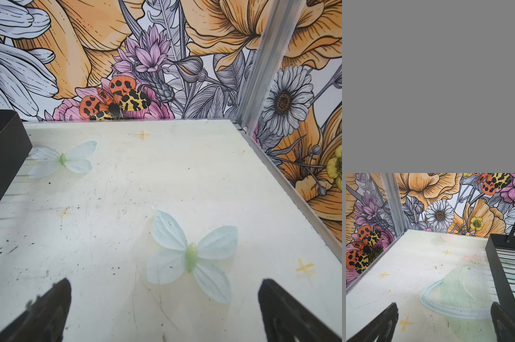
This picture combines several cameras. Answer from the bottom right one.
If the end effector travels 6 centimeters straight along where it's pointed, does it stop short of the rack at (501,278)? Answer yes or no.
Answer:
yes
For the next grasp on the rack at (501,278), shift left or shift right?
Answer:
right
